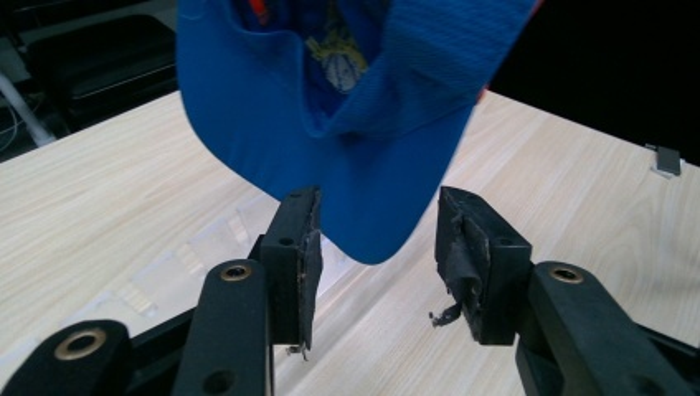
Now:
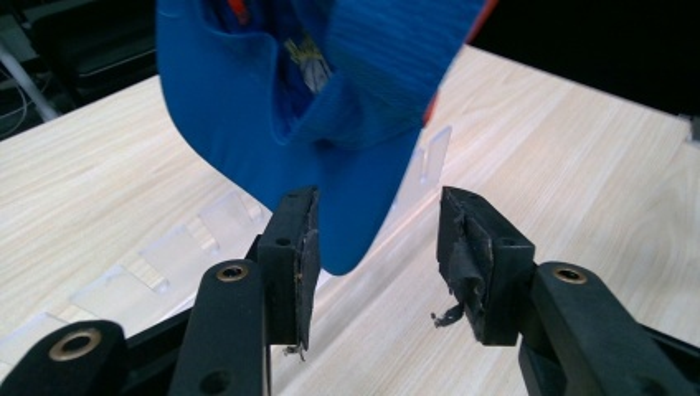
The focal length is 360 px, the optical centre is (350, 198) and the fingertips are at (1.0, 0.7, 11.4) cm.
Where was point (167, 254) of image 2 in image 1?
[156, 279]
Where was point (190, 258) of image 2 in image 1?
[178, 283]
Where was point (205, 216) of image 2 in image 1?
[194, 242]
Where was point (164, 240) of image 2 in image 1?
[153, 266]
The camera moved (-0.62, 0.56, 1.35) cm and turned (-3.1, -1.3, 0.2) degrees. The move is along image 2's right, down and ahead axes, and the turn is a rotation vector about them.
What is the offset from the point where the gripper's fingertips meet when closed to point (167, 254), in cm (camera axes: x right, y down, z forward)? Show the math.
In image 1: (156, 279)
Lens distortion: small
Corrected for the turn = (156, 279) rotated by (3.1, 1.3, -0.2) degrees = (169, 259)
Parallax in y = 259 - 254 = 5 px, too small to triangulate
Depth: about 21.8 cm
Right of the camera: about -11.2 cm
Down from the camera: about 3.5 cm
Offset = (right, down, depth) - fingertips = (-11.2, 3.5, 21.8) - (1.0, 0.7, 11.4) = (-12.2, 2.8, 10.4) cm
Between the fingers? no
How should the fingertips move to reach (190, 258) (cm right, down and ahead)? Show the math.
In image 1: (178, 283)
Lens distortion: small
Corrected for the turn = (178, 283) rotated by (3.1, 1.3, -0.2) degrees = (190, 262)
Parallax in y = 262 - 258 = 4 px, too small to triangulate
Depth: about 23.4 cm
Right of the camera = (x - centre x) * depth / focal length = (190 - 350) * 23.4 / 360 = -10.4 cm
Down from the camera = (y - centre y) * depth / focal length = (258 - 198) * 23.4 / 360 = 3.9 cm
Offset = (right, down, depth) - fingertips = (-10.4, 3.9, 23.4) - (1.0, 0.7, 11.4) = (-11.4, 3.2, 12.0) cm
Between the fingers? no
